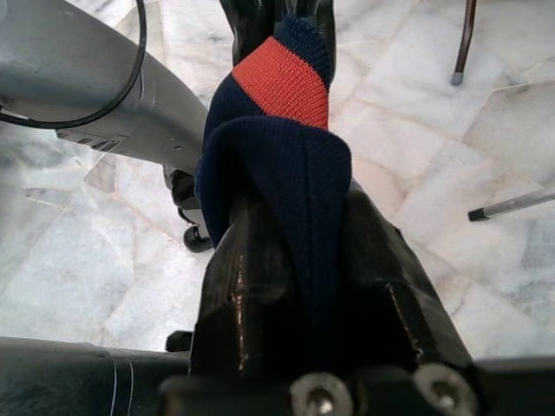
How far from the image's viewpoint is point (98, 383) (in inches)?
8.88

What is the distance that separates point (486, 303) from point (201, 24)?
1.053 m

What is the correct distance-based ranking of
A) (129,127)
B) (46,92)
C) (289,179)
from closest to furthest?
1. (289,179)
2. (46,92)
3. (129,127)

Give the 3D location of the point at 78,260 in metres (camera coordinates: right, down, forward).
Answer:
(-0.493, 0.142, 0.861)

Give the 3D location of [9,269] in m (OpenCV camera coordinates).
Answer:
(-0.682, 0.168, 0.881)

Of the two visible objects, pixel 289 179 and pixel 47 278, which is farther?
pixel 47 278

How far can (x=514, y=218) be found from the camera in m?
0.756

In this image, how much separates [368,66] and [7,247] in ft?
3.493

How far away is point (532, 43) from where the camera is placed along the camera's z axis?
894 mm

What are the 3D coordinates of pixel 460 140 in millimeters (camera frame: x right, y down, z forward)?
(441, -151, 832)

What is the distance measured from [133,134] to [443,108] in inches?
31.65

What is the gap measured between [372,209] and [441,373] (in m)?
0.031

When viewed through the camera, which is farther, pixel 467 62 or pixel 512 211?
pixel 467 62

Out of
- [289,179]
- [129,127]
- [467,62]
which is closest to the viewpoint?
[289,179]

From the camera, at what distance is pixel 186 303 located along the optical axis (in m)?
0.786

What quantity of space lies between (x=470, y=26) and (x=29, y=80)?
926 millimetres

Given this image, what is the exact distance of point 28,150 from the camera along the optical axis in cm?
98.5

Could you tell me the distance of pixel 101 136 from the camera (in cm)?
27.7

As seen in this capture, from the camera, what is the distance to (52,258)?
2.865 feet

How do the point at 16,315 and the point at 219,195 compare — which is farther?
the point at 16,315

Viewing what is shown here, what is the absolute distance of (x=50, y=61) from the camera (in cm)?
21.6

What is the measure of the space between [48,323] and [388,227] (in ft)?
3.238

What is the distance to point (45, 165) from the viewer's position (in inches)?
37.88
